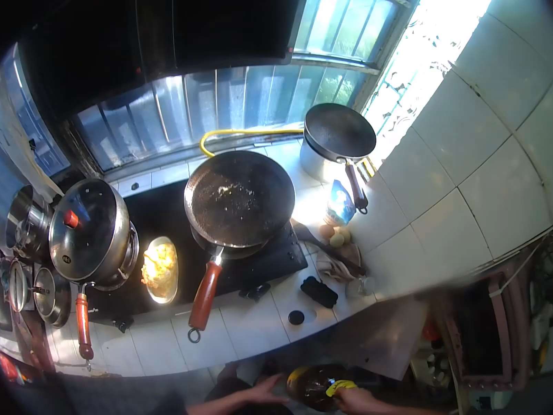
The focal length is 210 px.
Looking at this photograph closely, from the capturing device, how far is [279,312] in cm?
53.7

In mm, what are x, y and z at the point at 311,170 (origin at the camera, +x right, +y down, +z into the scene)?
(130, -137, 778)

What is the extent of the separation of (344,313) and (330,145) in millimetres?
533

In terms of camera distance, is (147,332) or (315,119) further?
(315,119)

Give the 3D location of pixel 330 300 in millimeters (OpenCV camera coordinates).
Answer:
(150, 262, 544)

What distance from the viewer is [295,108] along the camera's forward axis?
81.1 centimetres

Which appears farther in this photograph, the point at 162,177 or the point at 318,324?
the point at 162,177

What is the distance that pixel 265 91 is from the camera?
0.683 m

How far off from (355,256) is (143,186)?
765 mm

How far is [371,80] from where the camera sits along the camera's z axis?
2.238ft

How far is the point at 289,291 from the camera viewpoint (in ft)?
1.845

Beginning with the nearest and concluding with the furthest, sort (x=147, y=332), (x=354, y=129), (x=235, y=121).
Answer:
1. (x=147, y=332)
2. (x=354, y=129)
3. (x=235, y=121)

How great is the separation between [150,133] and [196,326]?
2.109 ft

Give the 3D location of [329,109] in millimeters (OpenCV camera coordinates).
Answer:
(180, -347, 679)

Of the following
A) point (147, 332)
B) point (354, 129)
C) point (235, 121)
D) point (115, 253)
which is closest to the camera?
point (115, 253)

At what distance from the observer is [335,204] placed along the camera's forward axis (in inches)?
23.62

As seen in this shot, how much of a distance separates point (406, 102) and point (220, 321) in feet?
2.991

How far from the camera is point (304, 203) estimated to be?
726 millimetres

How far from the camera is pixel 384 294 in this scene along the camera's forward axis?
53.1cm

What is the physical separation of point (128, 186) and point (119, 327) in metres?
0.498

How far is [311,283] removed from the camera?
55.7 centimetres

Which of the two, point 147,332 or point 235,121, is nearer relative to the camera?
point 147,332

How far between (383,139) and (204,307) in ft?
2.688
